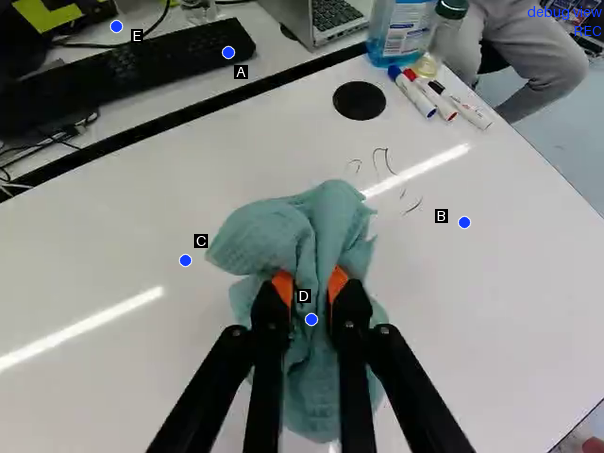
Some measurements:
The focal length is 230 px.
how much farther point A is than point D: 27.0 centimetres.
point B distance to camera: 30.7 centimetres.
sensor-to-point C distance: 28.9 centimetres.
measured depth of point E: 45.1 centimetres.
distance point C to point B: 37.6 centimetres.
